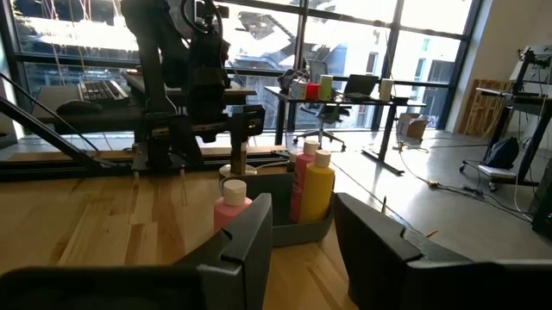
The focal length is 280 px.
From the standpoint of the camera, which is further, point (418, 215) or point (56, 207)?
point (418, 215)

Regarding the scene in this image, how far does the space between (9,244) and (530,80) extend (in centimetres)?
365.4

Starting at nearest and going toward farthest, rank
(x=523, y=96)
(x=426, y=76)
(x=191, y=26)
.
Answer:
(x=191, y=26), (x=523, y=96), (x=426, y=76)

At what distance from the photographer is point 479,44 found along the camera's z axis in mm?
4457

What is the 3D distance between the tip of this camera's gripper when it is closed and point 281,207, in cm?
49.1

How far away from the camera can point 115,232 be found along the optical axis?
47.5 centimetres

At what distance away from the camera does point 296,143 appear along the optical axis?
12.088ft

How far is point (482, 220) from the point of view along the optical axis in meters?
2.313

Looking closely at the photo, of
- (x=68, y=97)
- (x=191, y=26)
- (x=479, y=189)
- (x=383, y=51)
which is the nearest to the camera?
(x=191, y=26)

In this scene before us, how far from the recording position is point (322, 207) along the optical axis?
1.606ft

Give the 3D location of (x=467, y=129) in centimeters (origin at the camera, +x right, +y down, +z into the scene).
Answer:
(335.2, -45.1, 497.6)

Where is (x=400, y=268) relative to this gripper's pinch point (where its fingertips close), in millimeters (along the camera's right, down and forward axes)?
(15, 6, -50)

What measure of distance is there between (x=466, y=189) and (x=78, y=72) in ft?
14.045

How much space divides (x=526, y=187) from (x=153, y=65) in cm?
373.7

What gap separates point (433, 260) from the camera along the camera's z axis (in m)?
0.058

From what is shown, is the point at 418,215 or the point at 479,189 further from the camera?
the point at 479,189

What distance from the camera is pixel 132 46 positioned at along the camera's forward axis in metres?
3.029

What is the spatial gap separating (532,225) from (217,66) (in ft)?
9.545

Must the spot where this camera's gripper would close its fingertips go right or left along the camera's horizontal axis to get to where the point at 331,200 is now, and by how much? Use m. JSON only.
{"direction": "right", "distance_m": 0.084}

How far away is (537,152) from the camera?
3224 millimetres

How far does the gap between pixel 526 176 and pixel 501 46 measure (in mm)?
2859

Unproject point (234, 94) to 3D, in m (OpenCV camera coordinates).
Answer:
(-0.198, -0.254, 1.172)

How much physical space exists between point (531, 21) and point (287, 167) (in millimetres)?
5980

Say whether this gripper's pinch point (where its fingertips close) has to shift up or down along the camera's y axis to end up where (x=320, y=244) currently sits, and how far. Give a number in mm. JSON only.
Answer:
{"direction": "down", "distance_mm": 143}

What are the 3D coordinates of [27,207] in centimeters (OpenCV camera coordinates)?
(-47.5, 10.0, 51.5)

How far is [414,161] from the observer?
3509mm

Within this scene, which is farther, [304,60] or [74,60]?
[304,60]
